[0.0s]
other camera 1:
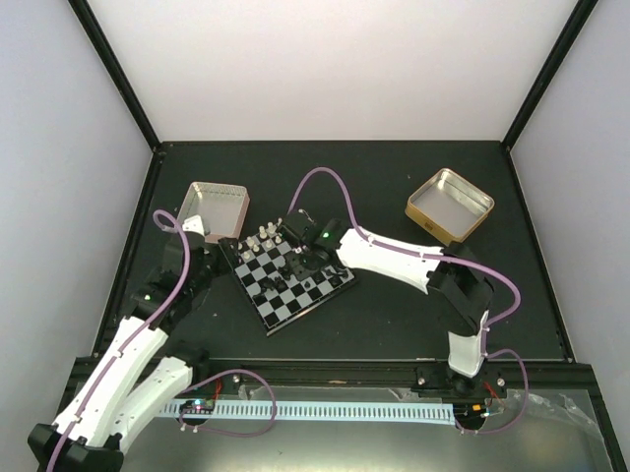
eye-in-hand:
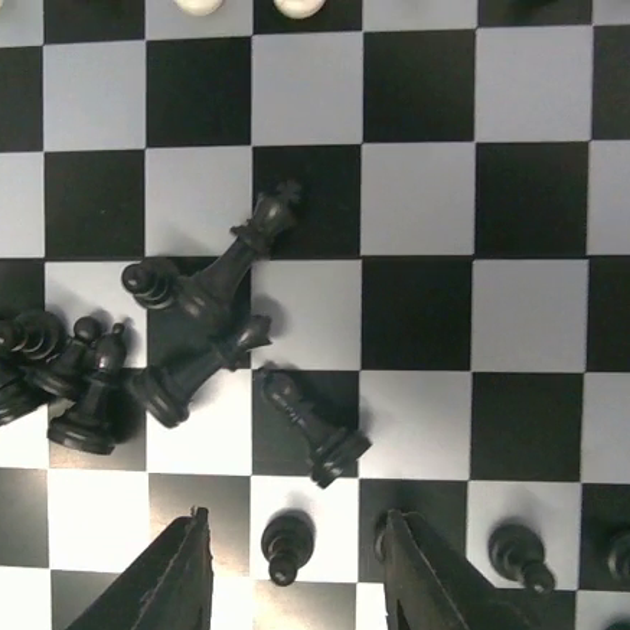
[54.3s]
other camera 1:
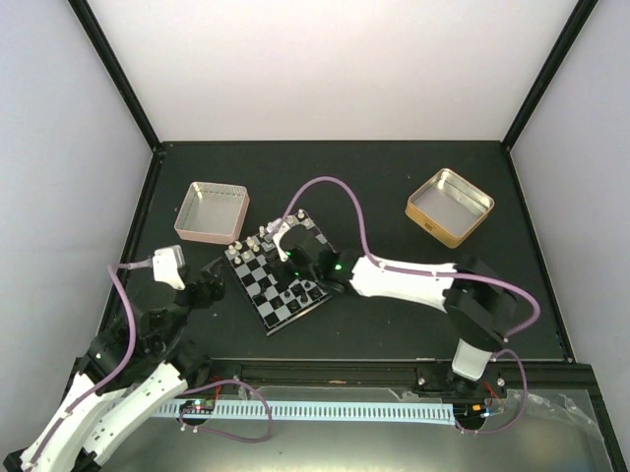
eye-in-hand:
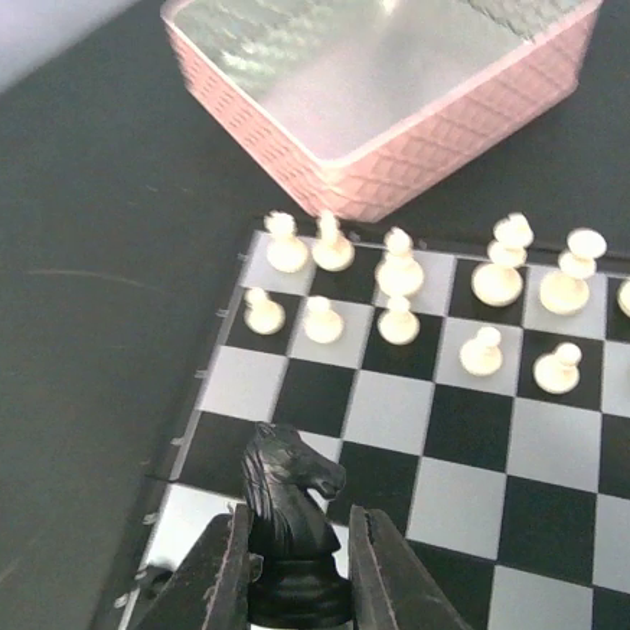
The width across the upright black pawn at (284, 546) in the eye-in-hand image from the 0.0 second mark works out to 1.5 centimetres.
